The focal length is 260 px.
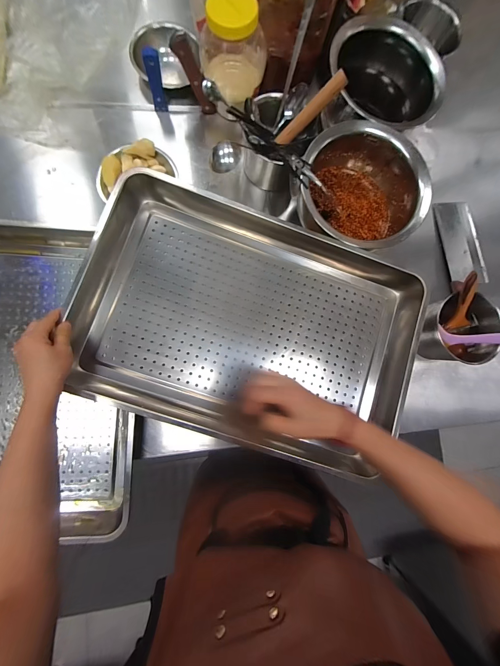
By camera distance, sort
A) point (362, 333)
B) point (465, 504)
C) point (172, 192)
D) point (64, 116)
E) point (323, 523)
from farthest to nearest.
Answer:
point (64, 116) → point (362, 333) → point (172, 192) → point (323, 523) → point (465, 504)

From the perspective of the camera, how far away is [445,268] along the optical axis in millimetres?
657

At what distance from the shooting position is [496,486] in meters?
1.578

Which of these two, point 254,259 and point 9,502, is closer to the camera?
point 9,502

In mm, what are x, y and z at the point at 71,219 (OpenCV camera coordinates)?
(-391, -250, 571)

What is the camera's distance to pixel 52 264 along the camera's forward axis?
55.4cm

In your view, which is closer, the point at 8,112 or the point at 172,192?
the point at 172,192

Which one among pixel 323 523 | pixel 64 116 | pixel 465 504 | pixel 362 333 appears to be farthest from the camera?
pixel 64 116

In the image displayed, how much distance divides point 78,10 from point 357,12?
2.018ft

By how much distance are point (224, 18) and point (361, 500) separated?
1892 mm

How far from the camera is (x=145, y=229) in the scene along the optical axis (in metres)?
0.486

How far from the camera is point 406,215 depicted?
0.542 meters

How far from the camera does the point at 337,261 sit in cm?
52.3

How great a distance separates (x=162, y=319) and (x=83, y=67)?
2.027ft

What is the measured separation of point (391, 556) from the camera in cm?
126.1

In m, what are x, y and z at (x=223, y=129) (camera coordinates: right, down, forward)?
(-0.071, -0.554, 0.707)

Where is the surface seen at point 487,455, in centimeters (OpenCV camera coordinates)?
(147.0, 76.0, 160.9)

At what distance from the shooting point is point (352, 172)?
591 mm

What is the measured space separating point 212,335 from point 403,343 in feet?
1.159

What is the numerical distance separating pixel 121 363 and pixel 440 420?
720mm

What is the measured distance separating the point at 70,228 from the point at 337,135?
1.895 ft

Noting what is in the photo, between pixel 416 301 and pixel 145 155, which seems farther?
pixel 145 155

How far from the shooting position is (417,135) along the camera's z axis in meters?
0.622
